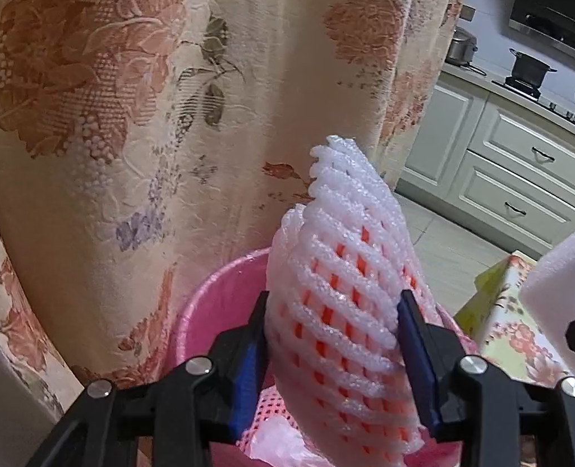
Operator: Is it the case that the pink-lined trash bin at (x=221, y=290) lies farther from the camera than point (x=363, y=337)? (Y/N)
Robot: Y
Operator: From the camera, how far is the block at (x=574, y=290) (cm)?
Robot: 13.2 cm
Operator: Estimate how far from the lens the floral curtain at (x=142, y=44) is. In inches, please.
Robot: 4.5 in
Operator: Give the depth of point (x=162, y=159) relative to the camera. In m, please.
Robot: 0.176 m
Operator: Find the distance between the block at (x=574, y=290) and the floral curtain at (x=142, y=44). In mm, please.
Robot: 234 mm
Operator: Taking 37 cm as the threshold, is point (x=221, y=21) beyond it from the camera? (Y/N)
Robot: N
